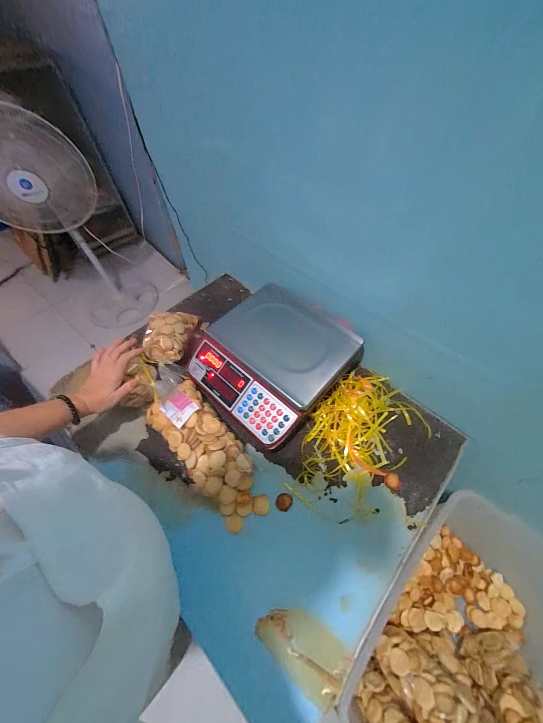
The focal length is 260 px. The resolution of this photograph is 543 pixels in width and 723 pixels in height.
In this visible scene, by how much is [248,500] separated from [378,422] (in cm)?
32.3

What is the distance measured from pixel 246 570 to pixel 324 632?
14.5 cm

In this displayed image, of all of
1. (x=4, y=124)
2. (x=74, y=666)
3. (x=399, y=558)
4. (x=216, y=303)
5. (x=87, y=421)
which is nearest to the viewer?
(x=74, y=666)

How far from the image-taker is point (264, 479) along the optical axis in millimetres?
523

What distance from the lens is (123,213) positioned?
7.357 feet

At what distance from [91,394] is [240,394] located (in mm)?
286

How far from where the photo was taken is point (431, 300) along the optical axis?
0.526m

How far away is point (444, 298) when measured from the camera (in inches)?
20.15

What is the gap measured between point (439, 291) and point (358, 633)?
588 millimetres

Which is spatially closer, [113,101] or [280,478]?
[280,478]

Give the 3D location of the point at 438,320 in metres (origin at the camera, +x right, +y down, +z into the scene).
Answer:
(0.346, -0.085, 0.544)

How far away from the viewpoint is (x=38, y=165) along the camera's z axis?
1208mm

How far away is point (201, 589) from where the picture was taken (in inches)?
17.35

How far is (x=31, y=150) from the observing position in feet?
3.811

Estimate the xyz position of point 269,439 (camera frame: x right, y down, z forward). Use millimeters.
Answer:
(-4, 158, 534)

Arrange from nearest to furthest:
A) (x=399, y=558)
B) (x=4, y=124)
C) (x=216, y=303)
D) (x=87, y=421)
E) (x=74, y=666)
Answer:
1. (x=74, y=666)
2. (x=399, y=558)
3. (x=87, y=421)
4. (x=216, y=303)
5. (x=4, y=124)

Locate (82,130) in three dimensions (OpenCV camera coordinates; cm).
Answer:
(-106.6, -130.0, 148.0)

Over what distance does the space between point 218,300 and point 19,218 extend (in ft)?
4.538

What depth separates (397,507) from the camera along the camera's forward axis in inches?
19.86

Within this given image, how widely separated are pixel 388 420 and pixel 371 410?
1.72 inches

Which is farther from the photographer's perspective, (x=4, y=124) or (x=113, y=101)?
(x=4, y=124)

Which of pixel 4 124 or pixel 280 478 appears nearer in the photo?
pixel 280 478

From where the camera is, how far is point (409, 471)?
539mm
